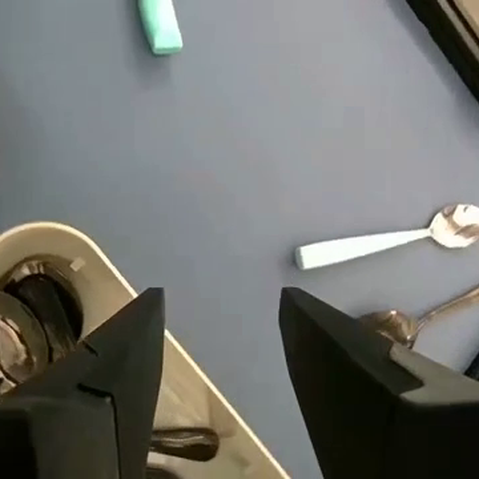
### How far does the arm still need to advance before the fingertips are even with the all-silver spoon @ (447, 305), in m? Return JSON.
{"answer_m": 0.17}

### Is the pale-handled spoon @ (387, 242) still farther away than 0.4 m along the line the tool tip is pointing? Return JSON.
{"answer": false}

